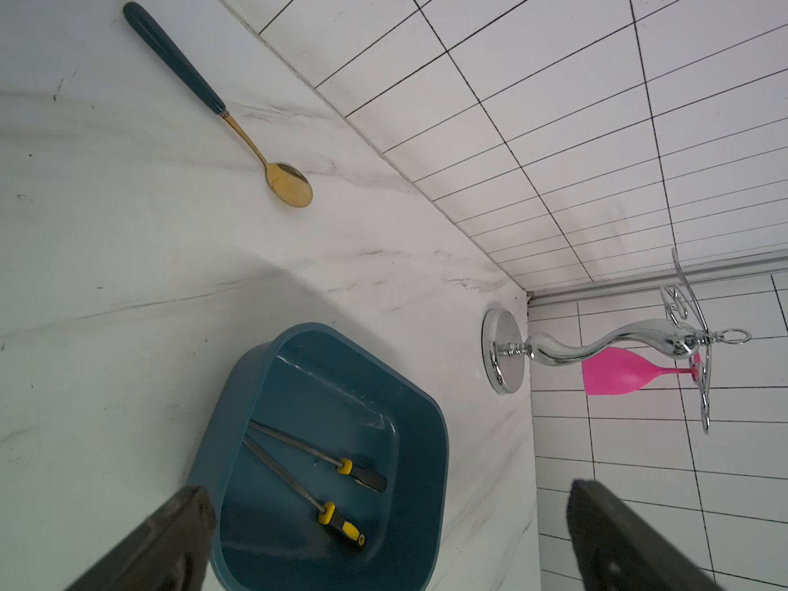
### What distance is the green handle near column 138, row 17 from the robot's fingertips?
Distance is 349 millimeters.

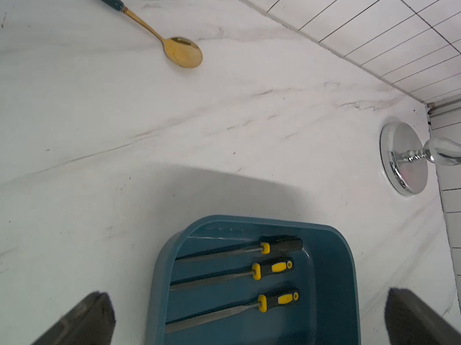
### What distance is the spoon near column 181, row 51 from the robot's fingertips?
Distance is 312 millimeters.

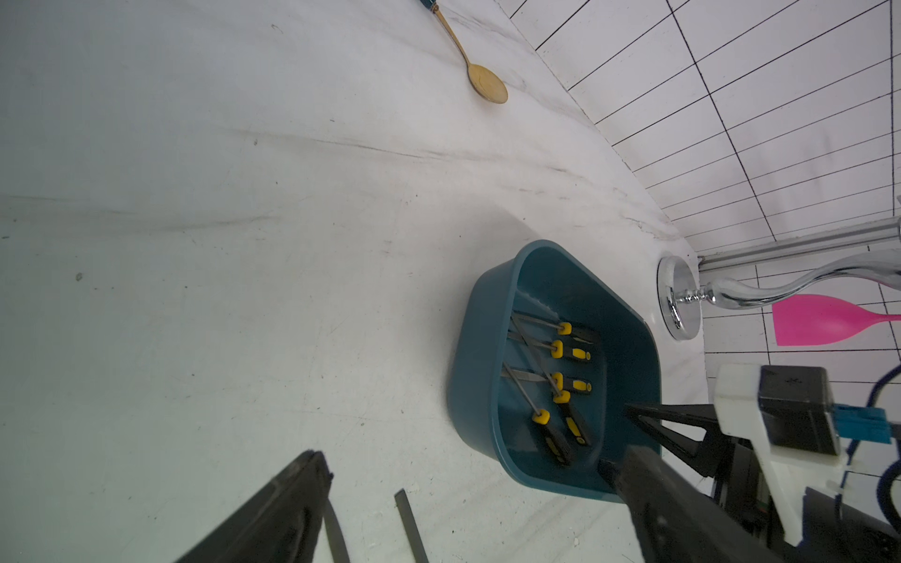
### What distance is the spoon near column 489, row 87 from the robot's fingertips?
Distance is 336 millimeters.

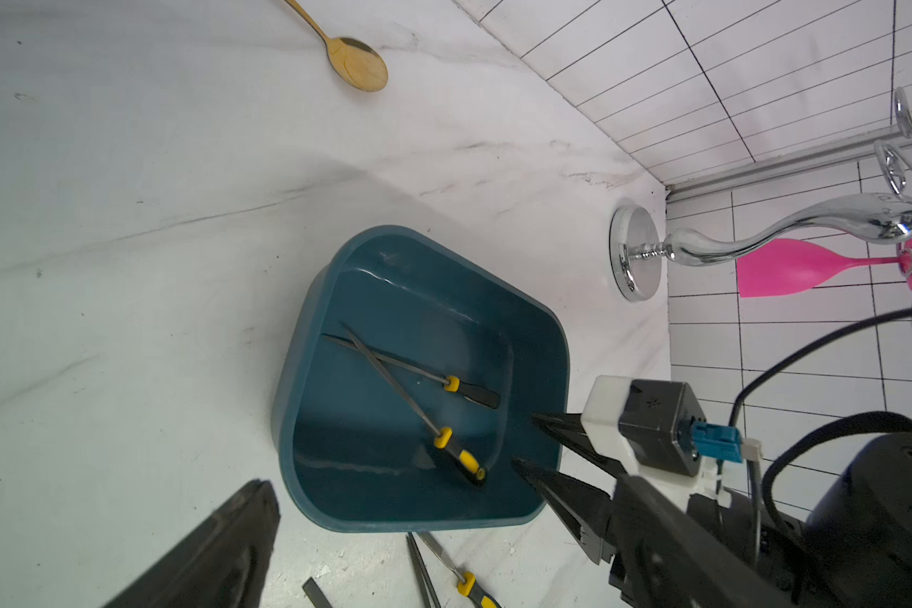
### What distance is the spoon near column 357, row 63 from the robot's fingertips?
Distance is 294 millimeters.

